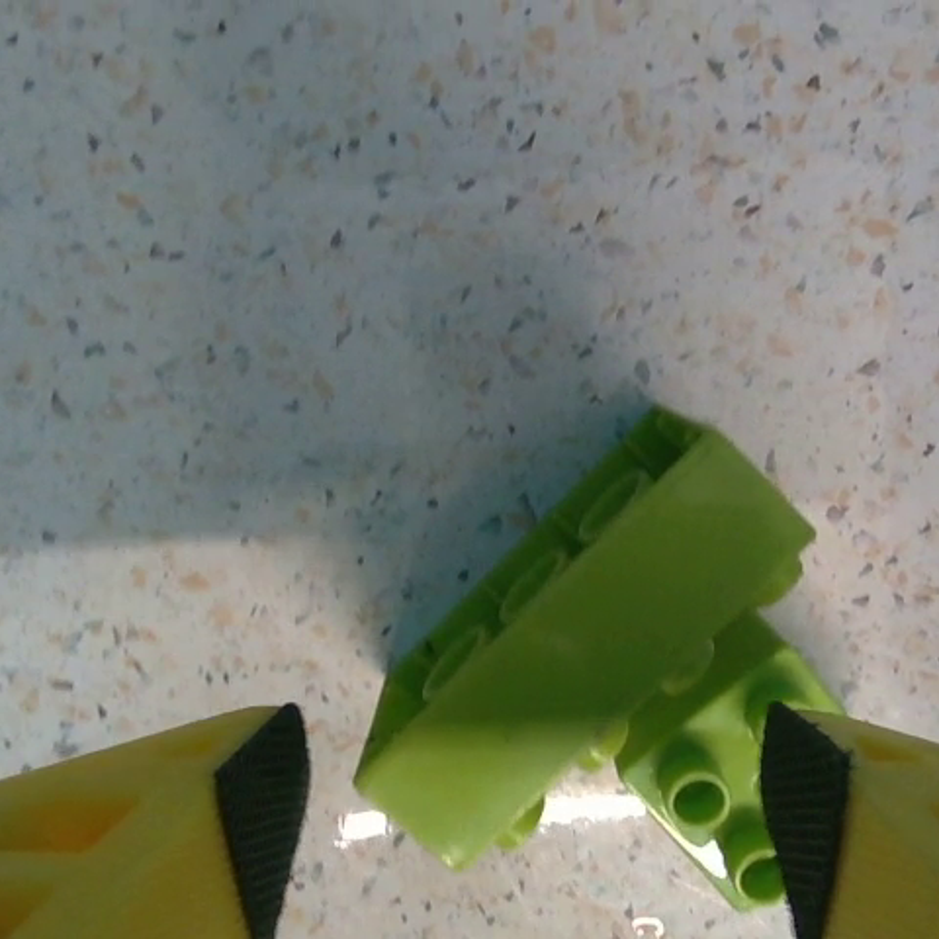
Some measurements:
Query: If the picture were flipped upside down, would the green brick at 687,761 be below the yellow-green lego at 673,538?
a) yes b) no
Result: b
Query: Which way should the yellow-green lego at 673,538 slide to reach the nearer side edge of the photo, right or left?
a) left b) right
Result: b
